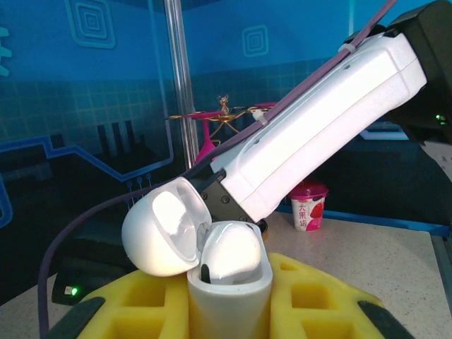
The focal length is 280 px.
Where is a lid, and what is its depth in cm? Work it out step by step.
Position in the image: (165, 226)
Endpoints: (147, 194), (188, 270)
Apparent size = √((188 - 147)² + (270 - 194)²) = 86 px
Physical size ≈ 2.0 cm
Depth = focal length × physical size / apparent size = 280 × 2.0 / 86 = 6.5 cm
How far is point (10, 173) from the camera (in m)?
0.520
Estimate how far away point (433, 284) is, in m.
0.457
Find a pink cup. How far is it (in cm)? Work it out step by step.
Position in the image: (309, 193)
Endpoints: (301, 230), (311, 180)
Apparent size = √((311 - 301)² + (230 - 180)²) = 51 px
Physical size ≈ 12.4 cm
Depth = focal length × physical size / apparent size = 280 × 12.4 / 51 = 68.1 cm
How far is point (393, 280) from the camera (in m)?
0.473
